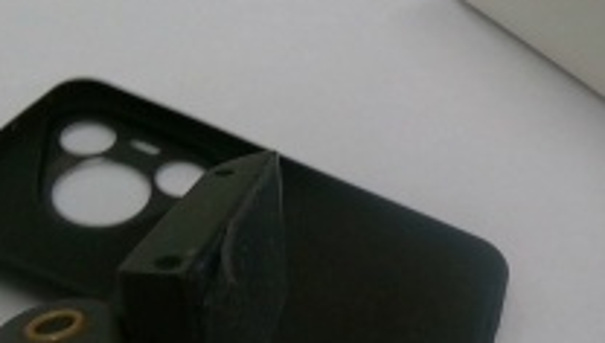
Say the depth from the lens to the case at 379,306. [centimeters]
19.4 centimeters
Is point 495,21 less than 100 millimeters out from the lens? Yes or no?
No
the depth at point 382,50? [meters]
0.303 meters
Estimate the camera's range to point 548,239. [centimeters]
22.9 centimeters
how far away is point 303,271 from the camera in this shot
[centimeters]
20.0 centimeters
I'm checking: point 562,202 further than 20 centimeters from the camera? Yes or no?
Yes
